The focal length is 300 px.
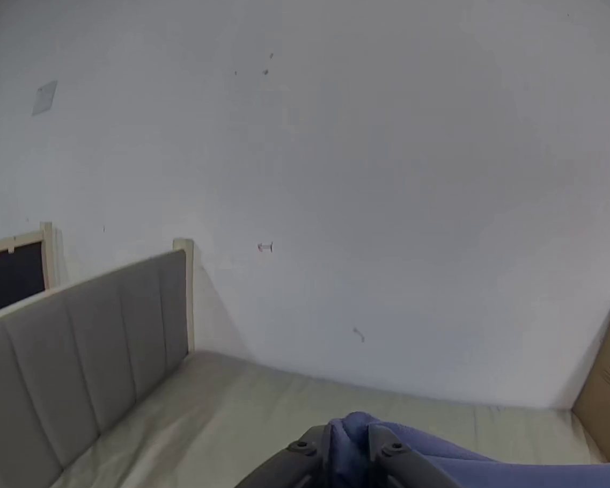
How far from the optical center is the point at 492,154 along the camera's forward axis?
765mm

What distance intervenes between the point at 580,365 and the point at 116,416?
153.1 cm

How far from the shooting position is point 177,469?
500mm

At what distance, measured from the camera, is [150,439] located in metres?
0.572

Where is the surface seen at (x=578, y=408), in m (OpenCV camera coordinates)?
(1.041, 0.594, 0.716)

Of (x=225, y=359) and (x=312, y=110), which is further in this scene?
(x=225, y=359)

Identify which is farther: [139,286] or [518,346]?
[518,346]

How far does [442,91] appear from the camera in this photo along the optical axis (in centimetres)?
77.6

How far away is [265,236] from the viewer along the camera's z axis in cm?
95.5

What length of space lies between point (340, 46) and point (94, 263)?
123.9 centimetres

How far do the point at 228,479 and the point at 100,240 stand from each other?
105.4cm

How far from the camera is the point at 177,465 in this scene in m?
0.513

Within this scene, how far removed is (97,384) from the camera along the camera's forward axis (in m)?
0.568

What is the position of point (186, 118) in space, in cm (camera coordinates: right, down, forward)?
(-41.1, -43.8, 96.4)

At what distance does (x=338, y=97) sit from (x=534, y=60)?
0.648 meters

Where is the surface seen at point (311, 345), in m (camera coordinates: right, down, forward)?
(0.019, 0.332, 0.965)

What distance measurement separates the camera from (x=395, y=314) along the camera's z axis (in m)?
0.892

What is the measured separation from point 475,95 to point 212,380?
46.17 inches

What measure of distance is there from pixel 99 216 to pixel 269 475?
134.9cm

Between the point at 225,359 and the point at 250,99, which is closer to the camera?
the point at 250,99

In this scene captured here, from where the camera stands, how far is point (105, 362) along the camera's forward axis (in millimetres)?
600
